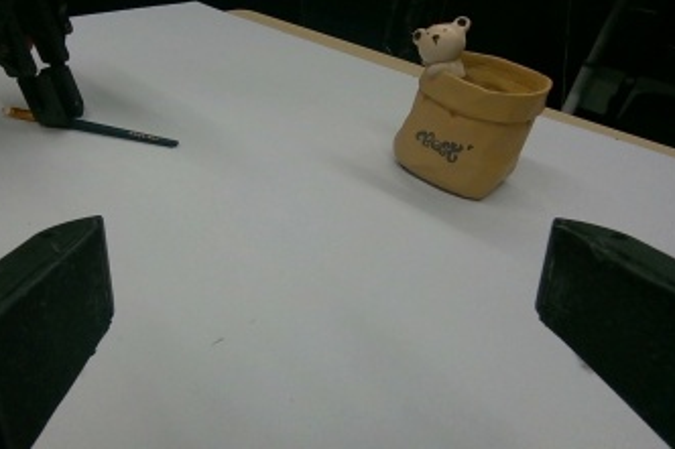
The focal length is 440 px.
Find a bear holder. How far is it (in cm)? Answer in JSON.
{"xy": [468, 122], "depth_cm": 27.1}
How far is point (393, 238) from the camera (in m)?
0.262
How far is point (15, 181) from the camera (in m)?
0.282
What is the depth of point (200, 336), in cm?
19.9
